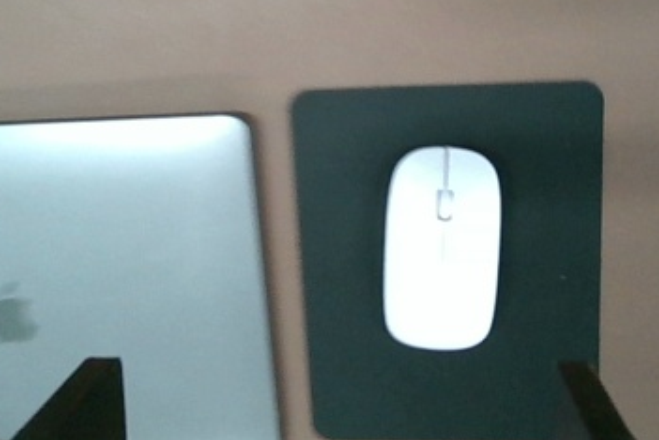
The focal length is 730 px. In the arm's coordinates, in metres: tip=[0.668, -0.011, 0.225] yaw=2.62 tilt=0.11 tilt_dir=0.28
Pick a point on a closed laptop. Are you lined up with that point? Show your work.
Closed laptop: at (23, 286)
Going straight down, the gripper lands at: (393, 176)
Gap right in the picture ≈ -0.209 m
Gap up in the picture ≈ -0.064 m
Picture right, in the arm's axes = (cos(yaw), sin(yaw)) = (cos(2.62), sin(2.62)) = (-0.867, 0.498)
Picture up, in the arm's axes = (-sin(yaw), cos(yaw)) = (-0.498, -0.867)
Move = gap right · picture right + gap up · picture up = -0.209 · (-0.867, 0.498) + (-0.064) · (-0.498, -0.867) = (0.213, -0.049) m
Goal = tip + move = (0.668, -0.011) + (0.213, -0.049) = (0.881, -0.060) m
Distance to move = √(0.213² + (-0.049)²) = 0.219 m
Lined up (within 0.02 m)? 0.219 ≥ 0.02, so no
